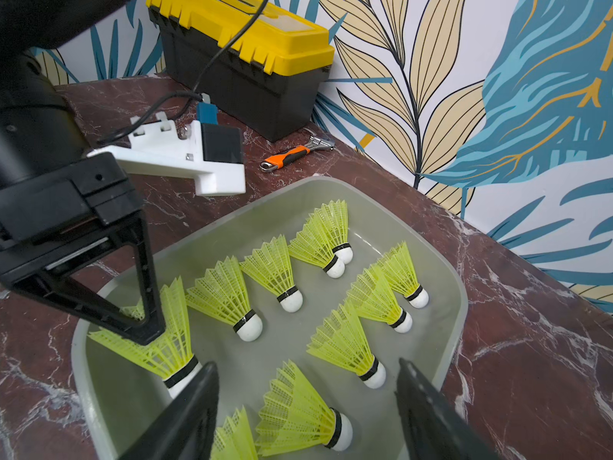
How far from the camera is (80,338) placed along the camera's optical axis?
0.191 m

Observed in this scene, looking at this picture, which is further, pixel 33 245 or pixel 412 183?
pixel 412 183

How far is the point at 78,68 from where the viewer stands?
1.829 feet

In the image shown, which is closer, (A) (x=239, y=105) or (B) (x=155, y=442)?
(B) (x=155, y=442)

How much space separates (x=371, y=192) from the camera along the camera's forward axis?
0.501 meters

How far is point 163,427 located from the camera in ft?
0.216

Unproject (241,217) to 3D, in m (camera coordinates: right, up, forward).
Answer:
(-0.077, 0.014, 0.306)

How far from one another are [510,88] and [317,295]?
1.444 feet

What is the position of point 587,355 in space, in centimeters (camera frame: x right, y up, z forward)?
(40.2, -16.6, 37.1)

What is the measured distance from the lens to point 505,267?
1.478 ft

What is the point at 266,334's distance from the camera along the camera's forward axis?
284mm

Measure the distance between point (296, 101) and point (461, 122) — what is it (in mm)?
313

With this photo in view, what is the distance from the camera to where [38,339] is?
0.238 m

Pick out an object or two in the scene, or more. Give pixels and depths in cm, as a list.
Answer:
- grey storage box [461,306]: 29.2 cm

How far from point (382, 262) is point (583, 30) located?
0.401m

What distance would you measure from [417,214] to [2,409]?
1.823ft

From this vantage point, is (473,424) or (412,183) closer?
(473,424)

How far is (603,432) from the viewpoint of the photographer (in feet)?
0.998
